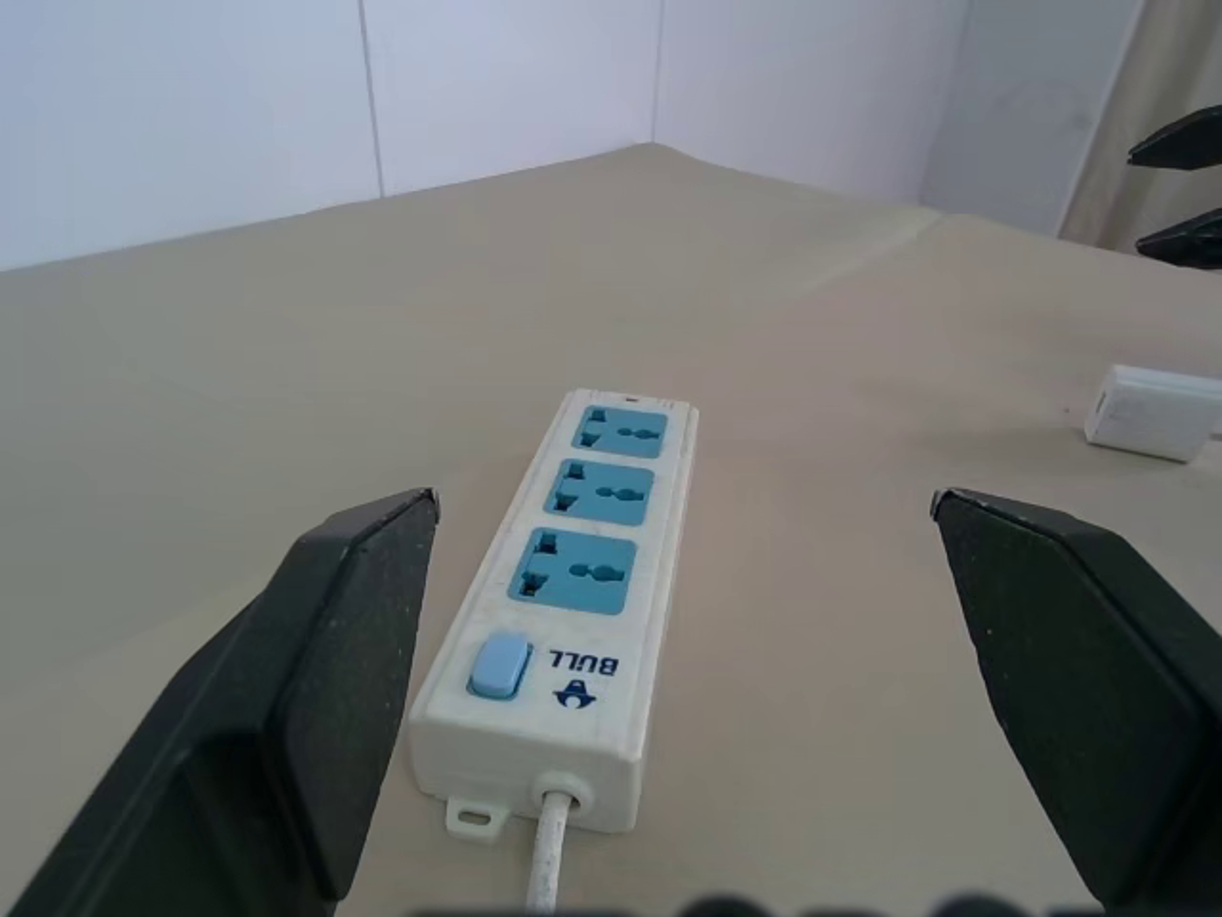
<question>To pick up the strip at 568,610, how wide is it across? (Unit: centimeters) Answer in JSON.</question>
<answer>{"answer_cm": 5.3}</answer>
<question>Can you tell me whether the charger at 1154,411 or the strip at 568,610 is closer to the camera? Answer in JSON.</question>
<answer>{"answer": "strip"}</answer>
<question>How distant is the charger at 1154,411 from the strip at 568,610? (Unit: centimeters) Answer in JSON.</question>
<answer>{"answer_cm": 30.2}</answer>
